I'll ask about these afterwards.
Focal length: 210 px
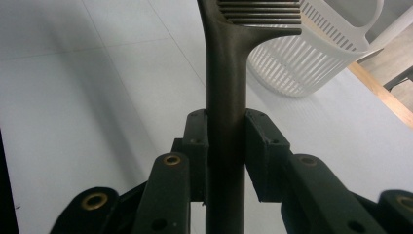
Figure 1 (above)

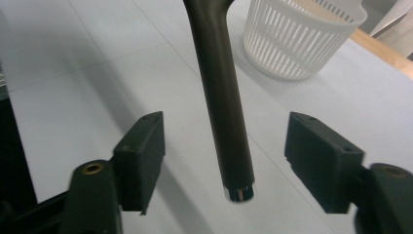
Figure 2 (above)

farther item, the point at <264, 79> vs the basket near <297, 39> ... the point at <264, 79>
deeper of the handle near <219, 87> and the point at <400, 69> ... the point at <400, 69>
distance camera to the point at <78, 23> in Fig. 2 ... 31.2 centimetres
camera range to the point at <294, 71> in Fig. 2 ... 28.2 centimetres
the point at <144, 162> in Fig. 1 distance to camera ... 19.6 centimetres
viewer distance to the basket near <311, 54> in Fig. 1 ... 24.0 centimetres
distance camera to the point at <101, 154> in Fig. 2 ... 20.5 centimetres
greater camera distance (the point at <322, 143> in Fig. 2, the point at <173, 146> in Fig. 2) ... the point at <173, 146> in Fig. 2
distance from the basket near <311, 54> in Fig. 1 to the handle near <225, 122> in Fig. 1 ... 20.4 centimetres
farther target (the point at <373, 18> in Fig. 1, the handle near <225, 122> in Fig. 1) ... the point at <373, 18> in Fig. 1
